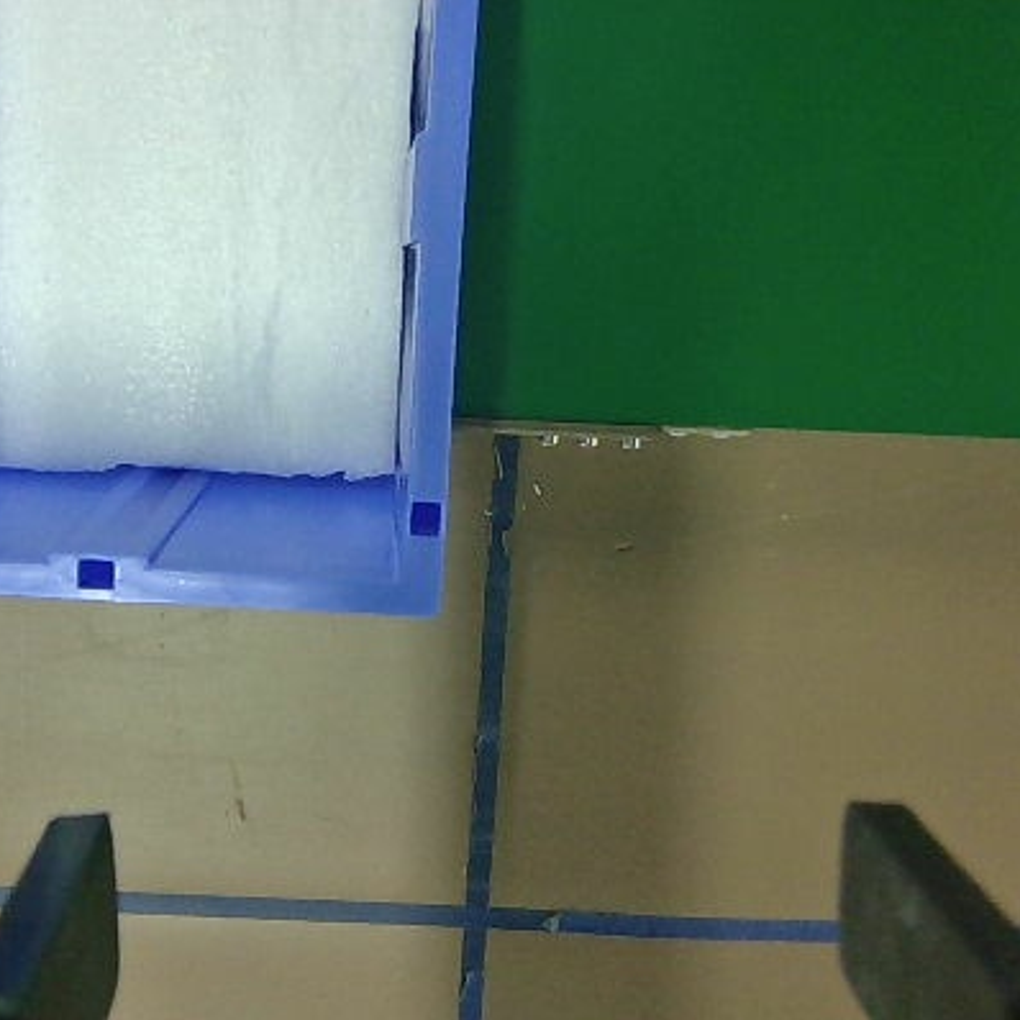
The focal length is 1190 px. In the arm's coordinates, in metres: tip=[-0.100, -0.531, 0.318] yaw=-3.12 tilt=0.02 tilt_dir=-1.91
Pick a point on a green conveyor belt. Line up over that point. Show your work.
Green conveyor belt: at (775, 203)
Going straight down, the gripper lands at: (419, 548)
Gap right in the picture ~ 0.122 m
Gap up in the picture ~ 0.101 m
Picture right, in the arm's axes = (cos(yaw), sin(yaw)) = (cos(-3.12), sin(-3.12)) = (-1.000, -0.022)
Picture up, in the arm's axes = (-sin(yaw), cos(yaw)) = (0.022, -1.000)
Move = gap right * picture right + gap up * picture up = 0.122 * (-1.000, -0.022) + 0.101 * (0.022, -1.000) = (-0.120, -0.104) m
New position = tip + move = (-0.100, -0.531) + (-0.120, -0.104) = (-0.220, -0.635) m
Distance to move = sqrt((-0.120)**2 + (-0.104)**2) = 0.159 m
Lined up before the move (within 0.02 m)? 0.159 >= 0.02, so no
